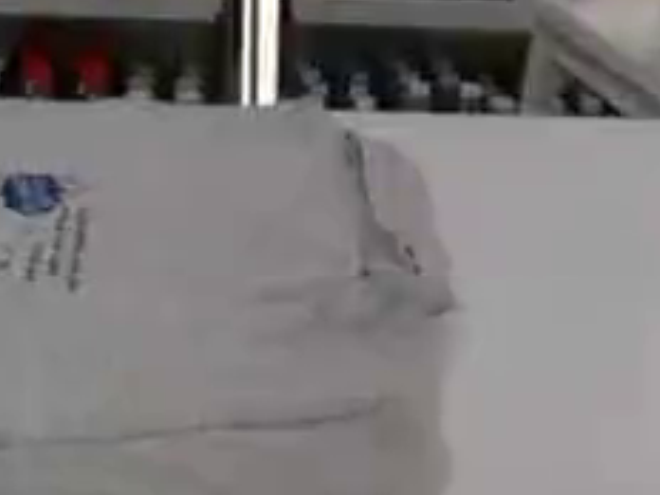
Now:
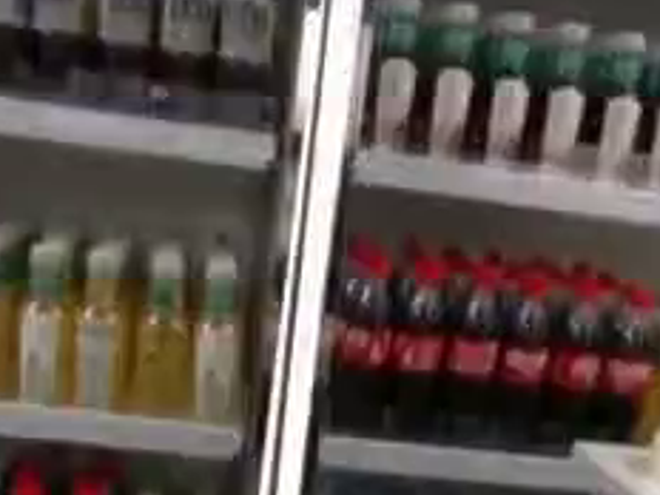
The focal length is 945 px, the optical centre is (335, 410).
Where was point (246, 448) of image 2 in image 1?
[225, 9]
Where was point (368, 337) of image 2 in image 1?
out of view
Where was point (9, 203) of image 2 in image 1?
out of view
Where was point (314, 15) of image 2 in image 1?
out of view
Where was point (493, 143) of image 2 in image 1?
out of view
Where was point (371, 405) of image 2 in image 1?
out of view
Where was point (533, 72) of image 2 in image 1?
out of view
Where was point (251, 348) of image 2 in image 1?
out of view
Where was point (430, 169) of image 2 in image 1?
out of view
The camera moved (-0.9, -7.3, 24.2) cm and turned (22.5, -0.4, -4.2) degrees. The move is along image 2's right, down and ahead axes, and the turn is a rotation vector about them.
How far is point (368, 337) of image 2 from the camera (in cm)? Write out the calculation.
Same point in image 1: out of view, so can't triangulate
Estimated depth ≈ 118.5 cm
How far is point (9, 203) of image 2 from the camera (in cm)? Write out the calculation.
Same point in image 1: out of view, so can't triangulate
Estimated depth ≈ 142.5 cm
